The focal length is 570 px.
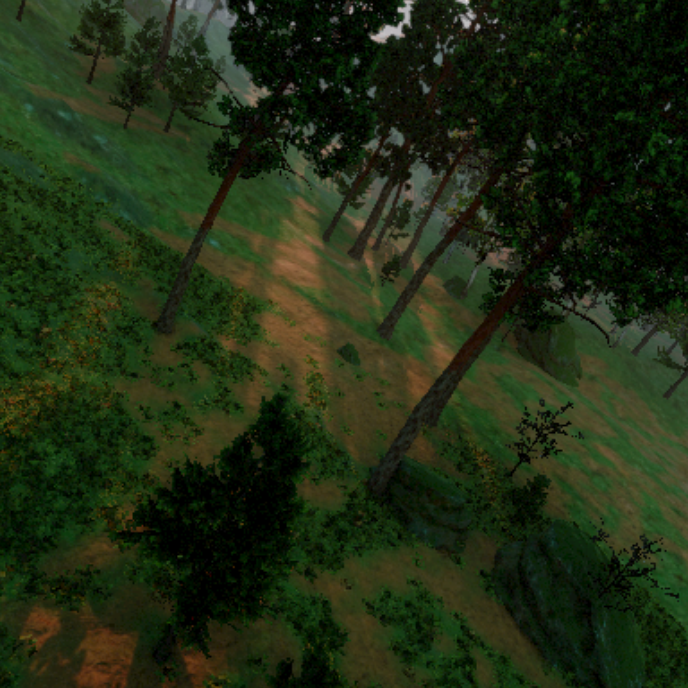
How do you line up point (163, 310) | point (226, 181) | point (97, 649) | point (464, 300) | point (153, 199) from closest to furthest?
point (97, 649) < point (226, 181) < point (163, 310) < point (153, 199) < point (464, 300)

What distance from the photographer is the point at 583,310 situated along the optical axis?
7900 cm

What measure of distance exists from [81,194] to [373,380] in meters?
22.2

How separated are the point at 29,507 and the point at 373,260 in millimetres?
48026

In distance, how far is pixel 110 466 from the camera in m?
22.2

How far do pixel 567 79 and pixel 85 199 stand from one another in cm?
2791

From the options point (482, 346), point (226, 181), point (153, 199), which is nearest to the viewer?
point (226, 181)

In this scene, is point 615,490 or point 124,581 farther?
point 615,490

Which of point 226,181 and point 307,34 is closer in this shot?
point 307,34

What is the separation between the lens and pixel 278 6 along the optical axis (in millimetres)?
21748

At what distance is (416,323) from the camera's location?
177 ft

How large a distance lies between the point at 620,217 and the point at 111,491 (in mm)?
21443

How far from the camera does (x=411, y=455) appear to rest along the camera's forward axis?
34.7 meters

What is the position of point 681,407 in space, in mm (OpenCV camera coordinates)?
(38404, 6937, 66625)

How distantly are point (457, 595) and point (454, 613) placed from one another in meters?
1.34

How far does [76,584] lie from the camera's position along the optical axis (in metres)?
18.1

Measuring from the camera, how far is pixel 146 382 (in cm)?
2697

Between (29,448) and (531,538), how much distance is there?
76.4 ft

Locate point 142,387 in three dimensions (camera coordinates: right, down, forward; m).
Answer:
(-9.33, 1.92, 26.59)

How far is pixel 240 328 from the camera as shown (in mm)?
34917

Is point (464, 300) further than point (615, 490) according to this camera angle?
Yes

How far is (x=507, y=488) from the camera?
1425 inches

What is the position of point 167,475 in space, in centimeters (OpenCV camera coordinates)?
(-715, 521, 2357)
